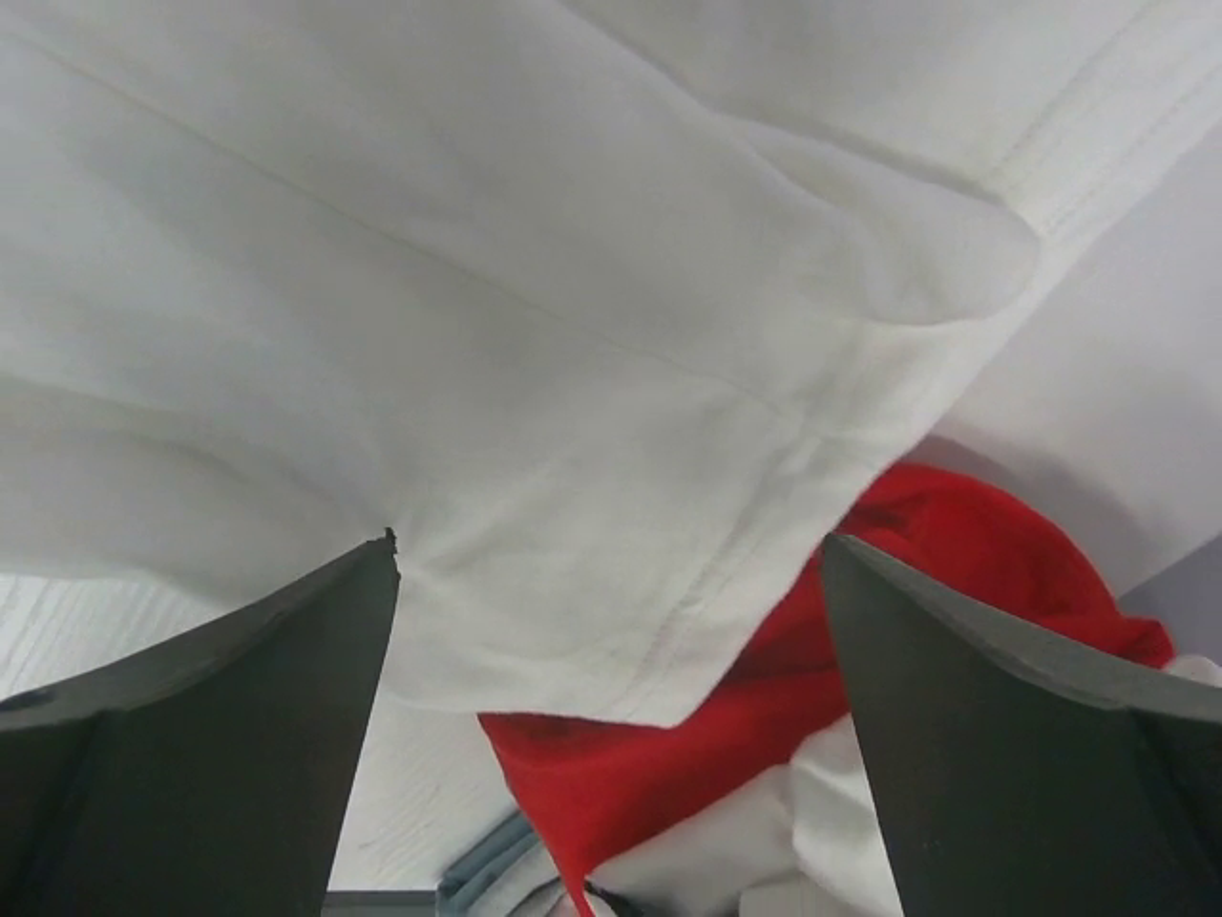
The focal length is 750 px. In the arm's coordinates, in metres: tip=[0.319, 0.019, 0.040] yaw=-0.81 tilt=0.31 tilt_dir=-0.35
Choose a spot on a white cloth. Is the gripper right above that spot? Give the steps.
White cloth: pixel (579, 295)
Spot straight below the gripper: (580, 486)
Error right in the image ≈ 0.002 m
Error up in the image ≈ 0.046 m
Image right, in the arm's axes = (cos(yaw), sin(yaw)) = (cos(-0.81), sin(-0.81)) = (0.689, -0.724)
Image up, in the arm's axes = (-sin(yaw), cos(yaw)) = (0.724, 0.689)
Move = error right × image right + error up × image up = 0.002 × (0.689, -0.724) + 0.046 × (0.724, 0.689) = (0.035, 0.030) m
Goal = tip + move = (0.319, 0.019) + (0.035, 0.030) = (0.354, 0.049) m
Length of the move = √(0.035² + 0.030²) = 0.046 m
Lined up (within 0.02 m)? 0.046 ≥ 0.02, so no
